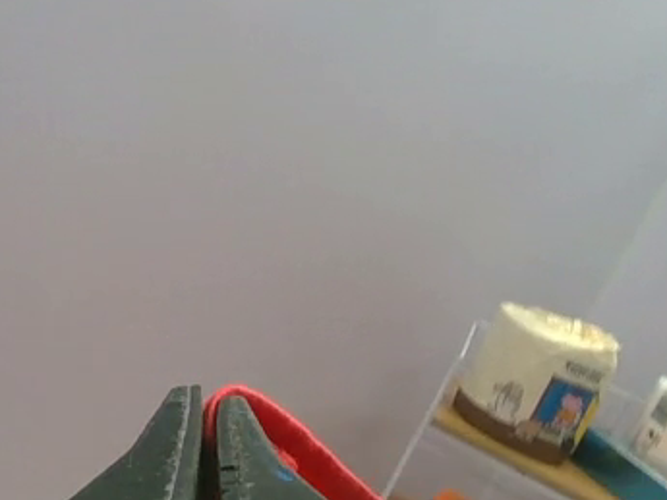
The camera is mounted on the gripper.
> Camera-to-point at (298, 188) range?
78.9 centimetres.
> What's farther from the viewpoint: the point at (555, 89) or the point at (596, 402)?
The point at (555, 89).
> What's the depth to the point at (325, 261)?
83.5 centimetres.
